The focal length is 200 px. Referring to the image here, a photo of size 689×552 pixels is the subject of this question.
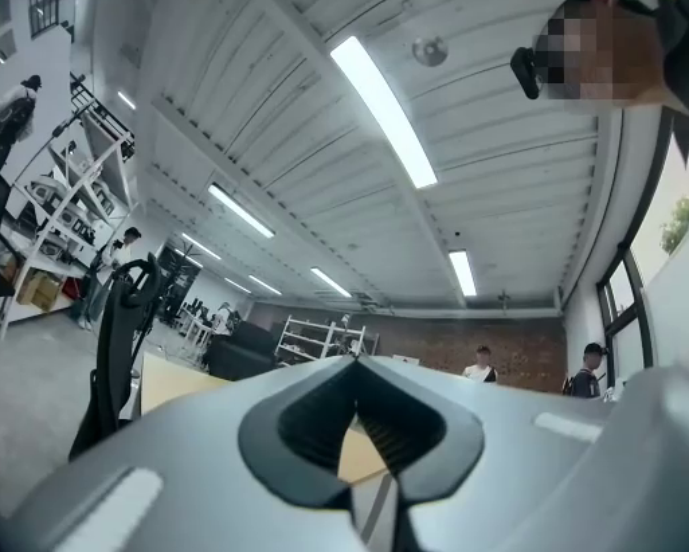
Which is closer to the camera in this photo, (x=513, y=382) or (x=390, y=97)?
(x=390, y=97)

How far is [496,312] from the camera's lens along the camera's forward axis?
7.136 feet

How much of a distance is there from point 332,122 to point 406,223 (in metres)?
1.035

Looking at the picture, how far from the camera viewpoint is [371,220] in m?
1.851

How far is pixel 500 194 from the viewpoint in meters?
1.137

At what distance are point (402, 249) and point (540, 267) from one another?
4.932 feet

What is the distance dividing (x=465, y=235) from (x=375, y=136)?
3.893 ft

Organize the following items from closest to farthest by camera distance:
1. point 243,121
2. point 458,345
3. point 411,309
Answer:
point 243,121
point 458,345
point 411,309

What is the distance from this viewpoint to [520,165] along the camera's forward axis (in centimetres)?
90.5

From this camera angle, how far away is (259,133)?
1.307 m

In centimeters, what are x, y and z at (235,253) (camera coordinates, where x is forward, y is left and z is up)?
(356.9, 203.9, 40.8)

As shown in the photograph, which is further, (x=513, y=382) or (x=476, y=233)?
(x=513, y=382)

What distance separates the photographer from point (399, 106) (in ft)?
2.317

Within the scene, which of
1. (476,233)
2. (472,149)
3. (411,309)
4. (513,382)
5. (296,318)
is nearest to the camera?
(472,149)

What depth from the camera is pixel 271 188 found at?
72.68 inches

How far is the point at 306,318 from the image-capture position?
3.971 m

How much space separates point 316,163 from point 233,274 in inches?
122.68

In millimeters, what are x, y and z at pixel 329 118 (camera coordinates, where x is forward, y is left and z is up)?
(1083, 105, 996)

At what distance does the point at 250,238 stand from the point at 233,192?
1.042 meters

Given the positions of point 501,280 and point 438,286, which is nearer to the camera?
point 501,280

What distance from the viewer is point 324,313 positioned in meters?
4.038

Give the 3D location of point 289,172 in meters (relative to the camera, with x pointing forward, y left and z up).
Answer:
(1.599, 0.482, 0.884)

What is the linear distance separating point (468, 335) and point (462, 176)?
2.223m
